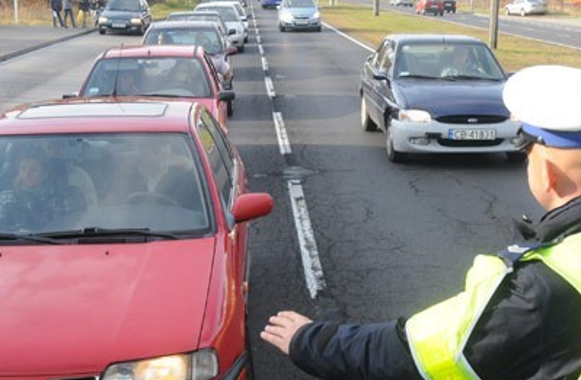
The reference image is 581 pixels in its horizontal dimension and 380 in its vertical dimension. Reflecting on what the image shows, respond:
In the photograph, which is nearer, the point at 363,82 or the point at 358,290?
the point at 358,290

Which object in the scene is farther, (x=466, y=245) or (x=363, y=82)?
(x=363, y=82)

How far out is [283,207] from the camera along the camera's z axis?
32.8ft

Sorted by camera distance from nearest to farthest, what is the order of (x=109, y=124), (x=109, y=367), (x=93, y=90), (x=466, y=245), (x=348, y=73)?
(x=109, y=367) → (x=109, y=124) → (x=466, y=245) → (x=93, y=90) → (x=348, y=73)

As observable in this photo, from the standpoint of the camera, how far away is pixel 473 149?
11.9 m

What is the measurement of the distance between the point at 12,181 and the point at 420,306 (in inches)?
117

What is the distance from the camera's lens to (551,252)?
206cm

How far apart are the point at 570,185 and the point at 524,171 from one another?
394 inches

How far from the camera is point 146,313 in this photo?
13.8 feet

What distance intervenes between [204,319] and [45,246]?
1.11 m

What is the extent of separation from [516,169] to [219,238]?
308 inches

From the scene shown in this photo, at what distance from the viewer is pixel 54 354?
12.8ft

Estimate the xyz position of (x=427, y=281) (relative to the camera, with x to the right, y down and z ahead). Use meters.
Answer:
(1.04, 0.70, 7.41)

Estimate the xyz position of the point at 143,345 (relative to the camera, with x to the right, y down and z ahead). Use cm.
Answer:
(-60, 64, 398)

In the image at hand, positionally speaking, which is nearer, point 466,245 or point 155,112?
point 155,112

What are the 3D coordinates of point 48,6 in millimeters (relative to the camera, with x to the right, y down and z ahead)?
(-14607, -11071, 59355)

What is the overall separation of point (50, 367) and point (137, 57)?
7.91 m

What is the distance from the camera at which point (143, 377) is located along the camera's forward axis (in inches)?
155

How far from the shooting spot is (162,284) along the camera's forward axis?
445 cm

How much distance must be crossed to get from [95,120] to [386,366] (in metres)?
3.96

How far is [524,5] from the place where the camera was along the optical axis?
257 ft

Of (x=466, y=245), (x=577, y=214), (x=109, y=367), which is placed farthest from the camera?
(x=466, y=245)

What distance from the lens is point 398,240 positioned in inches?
343
